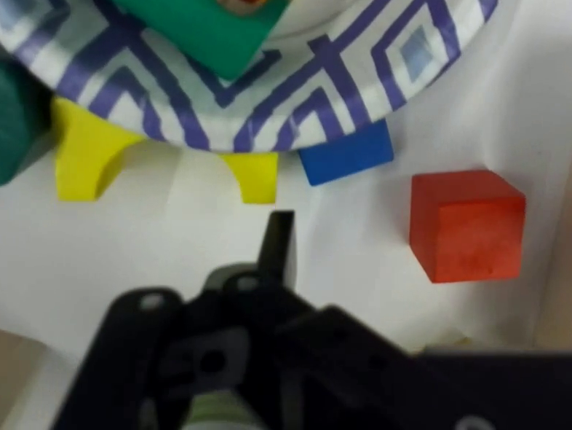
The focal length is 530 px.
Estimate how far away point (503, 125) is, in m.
0.195
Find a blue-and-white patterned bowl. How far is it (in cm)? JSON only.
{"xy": [405, 59], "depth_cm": 14.6}
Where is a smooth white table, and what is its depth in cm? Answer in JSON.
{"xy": [86, 248], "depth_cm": 18.7}
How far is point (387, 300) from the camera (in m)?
0.211
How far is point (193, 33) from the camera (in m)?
0.137
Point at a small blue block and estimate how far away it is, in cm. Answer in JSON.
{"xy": [347, 157], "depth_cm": 17.4}
